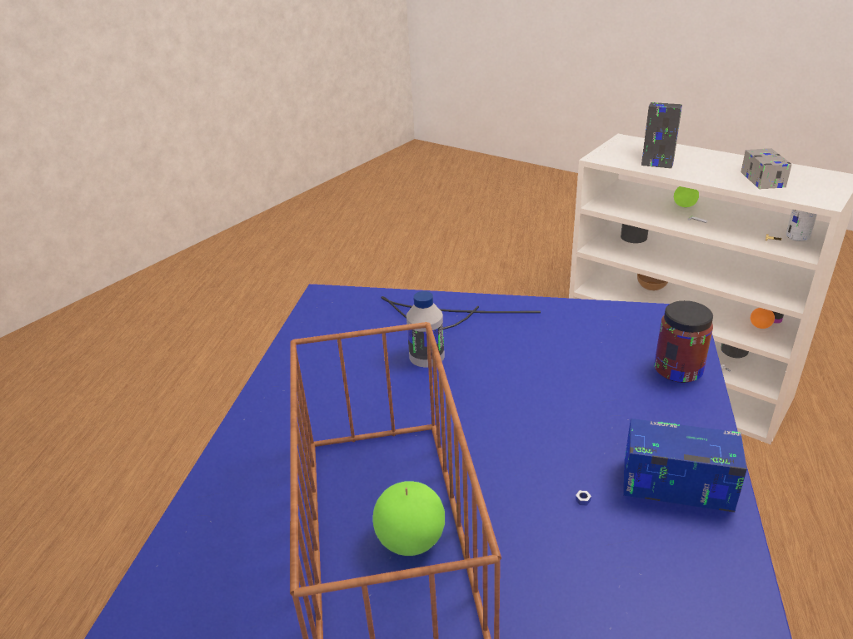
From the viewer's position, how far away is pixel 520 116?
424.8 cm

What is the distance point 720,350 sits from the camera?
2.374 m

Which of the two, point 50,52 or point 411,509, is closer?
point 411,509

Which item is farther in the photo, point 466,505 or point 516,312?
point 516,312

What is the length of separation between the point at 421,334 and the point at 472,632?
1.533 ft

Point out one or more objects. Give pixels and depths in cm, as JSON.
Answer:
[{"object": "nut", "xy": [584, 495], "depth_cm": 87.5}, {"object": "box", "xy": [684, 464], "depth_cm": 82.4}]

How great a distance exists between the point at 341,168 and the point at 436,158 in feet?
2.038

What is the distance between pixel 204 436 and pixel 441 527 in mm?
1794

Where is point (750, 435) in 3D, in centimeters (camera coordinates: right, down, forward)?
(104.9, 37.7, 227.0)

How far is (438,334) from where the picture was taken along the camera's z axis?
1092 millimetres

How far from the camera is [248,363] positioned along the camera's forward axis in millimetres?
2745

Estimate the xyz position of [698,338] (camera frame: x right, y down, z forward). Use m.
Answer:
(0.389, 0.027, 1.002)

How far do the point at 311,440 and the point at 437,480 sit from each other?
187 mm

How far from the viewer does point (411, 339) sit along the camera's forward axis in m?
1.097

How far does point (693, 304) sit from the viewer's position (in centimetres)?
103.4

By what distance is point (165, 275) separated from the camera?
337.4 centimetres

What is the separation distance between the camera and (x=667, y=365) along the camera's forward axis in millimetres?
1043

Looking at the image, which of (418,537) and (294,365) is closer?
(418,537)
